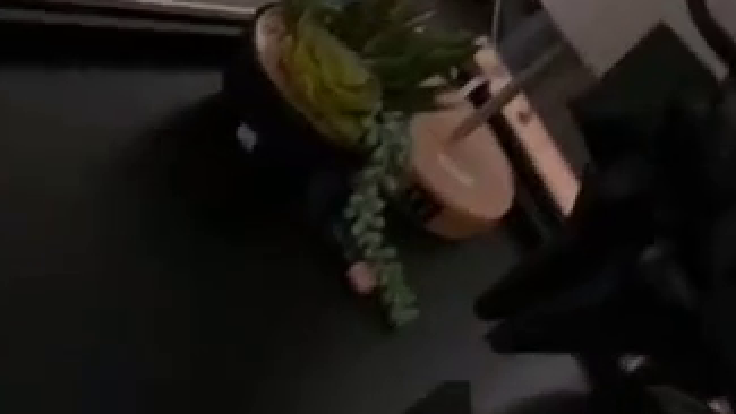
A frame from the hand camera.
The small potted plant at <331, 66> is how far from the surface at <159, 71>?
About 99 mm
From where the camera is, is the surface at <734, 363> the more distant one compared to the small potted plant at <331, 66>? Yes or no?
No
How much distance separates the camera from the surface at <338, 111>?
About 415 mm
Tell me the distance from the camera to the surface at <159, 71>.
About 440 mm
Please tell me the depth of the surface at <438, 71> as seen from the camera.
About 440 mm
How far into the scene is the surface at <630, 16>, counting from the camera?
About 416 mm
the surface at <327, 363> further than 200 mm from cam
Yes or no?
Yes
